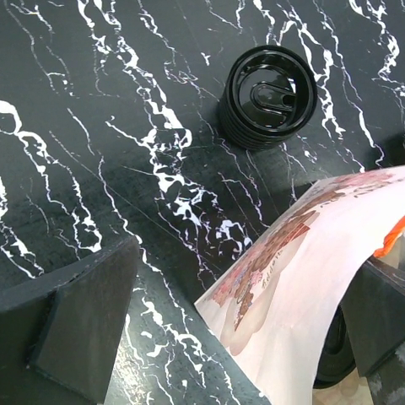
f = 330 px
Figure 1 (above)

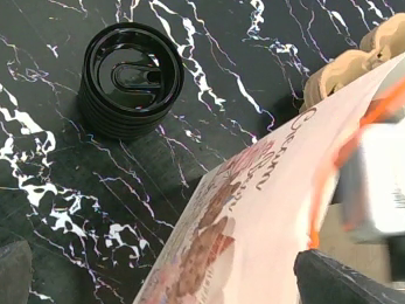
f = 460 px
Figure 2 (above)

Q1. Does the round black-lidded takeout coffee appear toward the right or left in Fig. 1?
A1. Right

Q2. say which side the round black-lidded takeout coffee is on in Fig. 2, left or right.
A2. Left

